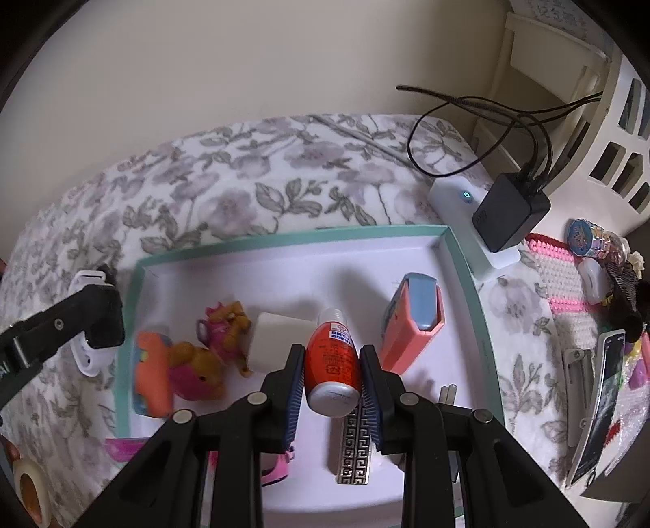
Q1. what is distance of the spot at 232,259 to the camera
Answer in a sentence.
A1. I'd estimate 21 centimeters.

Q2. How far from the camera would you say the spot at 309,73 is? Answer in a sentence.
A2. The spot at 309,73 sits about 29 centimeters away.

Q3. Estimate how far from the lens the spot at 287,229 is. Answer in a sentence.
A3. Its depth is about 23 centimeters.

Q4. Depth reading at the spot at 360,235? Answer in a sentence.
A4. It's 20 centimeters away.

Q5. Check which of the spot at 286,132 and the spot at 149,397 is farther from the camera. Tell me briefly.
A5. the spot at 286,132

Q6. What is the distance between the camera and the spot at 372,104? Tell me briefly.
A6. Roughly 35 centimeters from the viewpoint.

